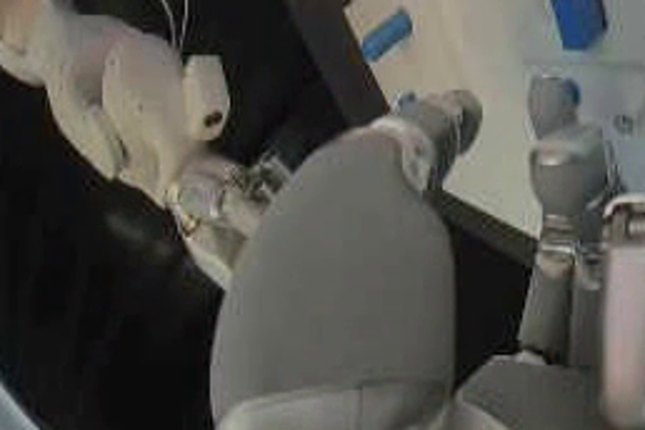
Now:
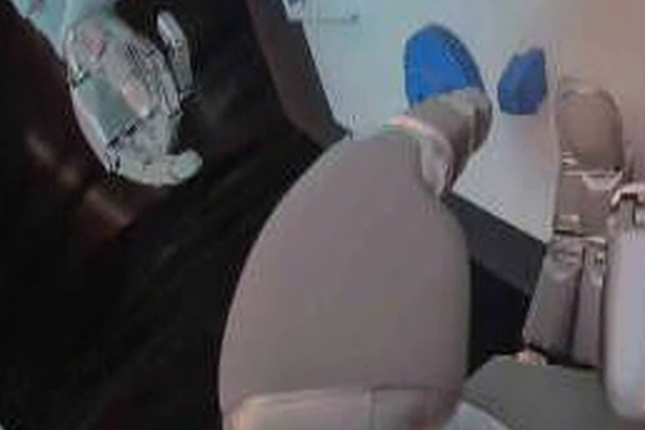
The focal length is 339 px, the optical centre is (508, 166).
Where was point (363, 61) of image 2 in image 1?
[489, 165]
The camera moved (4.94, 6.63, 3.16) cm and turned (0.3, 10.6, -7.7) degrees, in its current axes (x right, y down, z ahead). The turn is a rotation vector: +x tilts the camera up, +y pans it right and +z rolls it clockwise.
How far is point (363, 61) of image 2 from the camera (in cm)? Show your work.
Match in image 1: (489, 165)
Lens distortion: too large to triangulate
Depth by eye ≈ 26.5 cm
